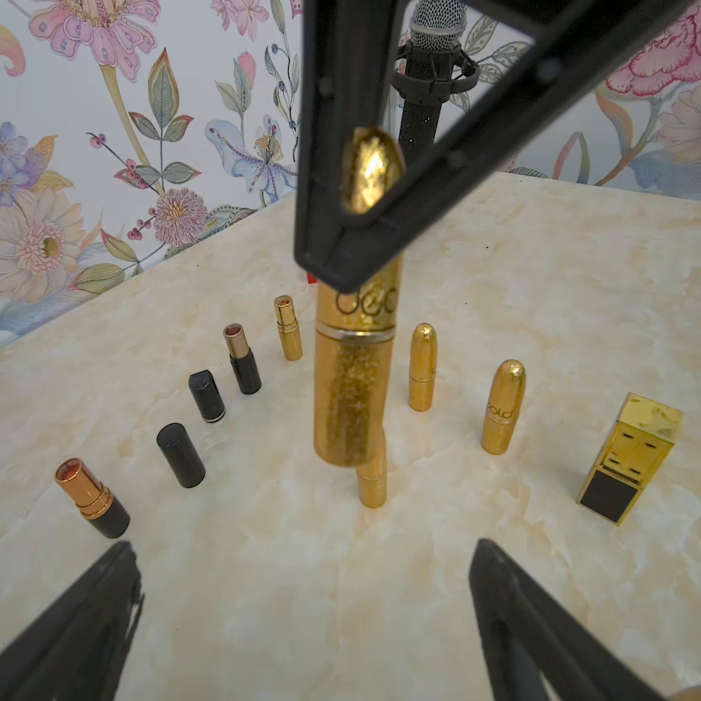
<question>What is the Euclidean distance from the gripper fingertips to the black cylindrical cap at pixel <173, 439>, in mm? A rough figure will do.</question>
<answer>196</answer>
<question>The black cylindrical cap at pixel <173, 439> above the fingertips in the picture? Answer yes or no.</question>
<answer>Yes</answer>
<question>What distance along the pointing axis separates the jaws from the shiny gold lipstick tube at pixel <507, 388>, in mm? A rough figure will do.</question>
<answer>139</answer>
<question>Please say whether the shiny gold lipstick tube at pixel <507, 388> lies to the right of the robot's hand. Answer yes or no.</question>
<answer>Yes</answer>
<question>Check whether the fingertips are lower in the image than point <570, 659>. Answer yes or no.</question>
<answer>No</answer>
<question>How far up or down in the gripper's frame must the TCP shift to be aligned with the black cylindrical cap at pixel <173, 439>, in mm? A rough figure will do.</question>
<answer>down: 89</answer>
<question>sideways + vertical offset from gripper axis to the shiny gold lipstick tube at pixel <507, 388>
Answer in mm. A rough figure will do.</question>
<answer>right: 123; down: 44</answer>
